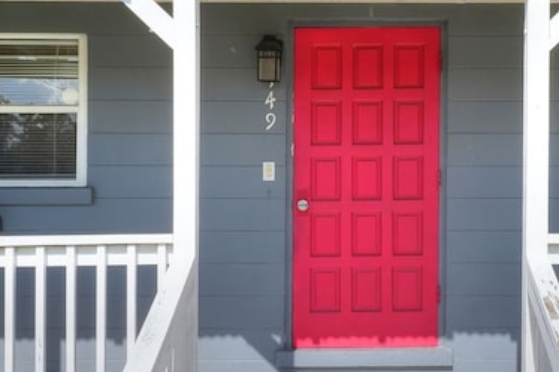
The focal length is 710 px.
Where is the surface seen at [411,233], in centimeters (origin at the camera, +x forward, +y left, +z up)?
(430, -82, -29)

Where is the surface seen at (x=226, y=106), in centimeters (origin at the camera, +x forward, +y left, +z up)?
(435, 32, 48)

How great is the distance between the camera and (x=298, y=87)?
433cm

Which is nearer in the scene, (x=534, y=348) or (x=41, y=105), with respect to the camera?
(x=534, y=348)

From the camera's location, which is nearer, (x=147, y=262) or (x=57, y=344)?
(x=147, y=262)

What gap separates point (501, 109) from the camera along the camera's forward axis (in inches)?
165

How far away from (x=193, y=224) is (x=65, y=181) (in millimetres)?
1701

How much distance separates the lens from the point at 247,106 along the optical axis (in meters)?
4.34

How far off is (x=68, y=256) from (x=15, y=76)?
1.92 m

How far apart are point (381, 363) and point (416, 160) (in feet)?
4.09

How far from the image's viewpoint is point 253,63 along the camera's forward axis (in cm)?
432

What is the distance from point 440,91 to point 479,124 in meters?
0.31

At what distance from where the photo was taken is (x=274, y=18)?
4298mm

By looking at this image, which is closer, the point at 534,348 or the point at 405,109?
the point at 534,348

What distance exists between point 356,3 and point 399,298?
181 centimetres

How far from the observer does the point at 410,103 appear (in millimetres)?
4275

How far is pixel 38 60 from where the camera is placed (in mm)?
4511

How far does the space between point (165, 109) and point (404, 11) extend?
1565 mm

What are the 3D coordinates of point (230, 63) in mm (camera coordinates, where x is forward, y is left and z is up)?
(4338, 287, 741)

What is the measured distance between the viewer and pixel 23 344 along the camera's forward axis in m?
4.47

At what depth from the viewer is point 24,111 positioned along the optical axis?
4.49m
